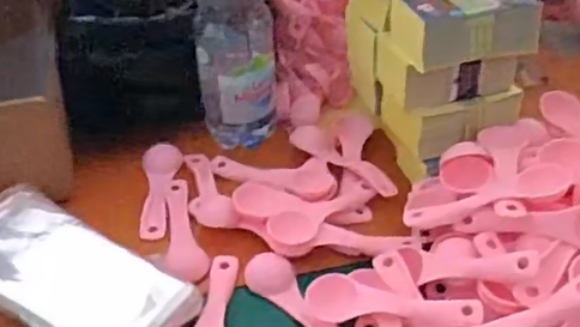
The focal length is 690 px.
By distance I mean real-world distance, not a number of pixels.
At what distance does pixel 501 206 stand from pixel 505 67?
133 mm

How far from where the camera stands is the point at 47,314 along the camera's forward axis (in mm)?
440

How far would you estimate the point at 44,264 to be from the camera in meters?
0.475

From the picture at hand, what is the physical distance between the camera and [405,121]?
1.836 feet

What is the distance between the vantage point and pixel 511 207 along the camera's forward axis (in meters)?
0.472

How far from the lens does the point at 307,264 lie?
1.775ft

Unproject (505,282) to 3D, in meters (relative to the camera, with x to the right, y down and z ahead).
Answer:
(0.141, 0.078, 0.463)

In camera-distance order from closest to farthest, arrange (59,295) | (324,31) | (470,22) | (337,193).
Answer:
(59,295) → (470,22) → (337,193) → (324,31)

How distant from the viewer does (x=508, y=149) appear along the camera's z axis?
52.7cm

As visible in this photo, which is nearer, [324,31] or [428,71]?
[428,71]

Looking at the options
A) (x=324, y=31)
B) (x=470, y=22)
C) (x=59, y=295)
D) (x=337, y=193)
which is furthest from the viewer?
(x=324, y=31)

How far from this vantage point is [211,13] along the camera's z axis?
0.546 metres

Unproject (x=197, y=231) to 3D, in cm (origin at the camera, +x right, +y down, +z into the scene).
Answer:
(-7.3, 5.4, 54.3)

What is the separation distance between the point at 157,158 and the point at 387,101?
20.4 cm

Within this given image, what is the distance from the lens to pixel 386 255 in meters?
0.507

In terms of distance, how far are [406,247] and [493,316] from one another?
0.081 metres

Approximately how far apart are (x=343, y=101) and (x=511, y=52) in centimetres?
16.9

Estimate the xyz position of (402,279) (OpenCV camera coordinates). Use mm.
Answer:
(78, 81, 490)

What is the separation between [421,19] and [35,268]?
32.2cm

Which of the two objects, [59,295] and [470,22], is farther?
[470,22]

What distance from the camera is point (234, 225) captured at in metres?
0.543

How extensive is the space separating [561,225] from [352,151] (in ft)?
0.656

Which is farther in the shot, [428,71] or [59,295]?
[428,71]
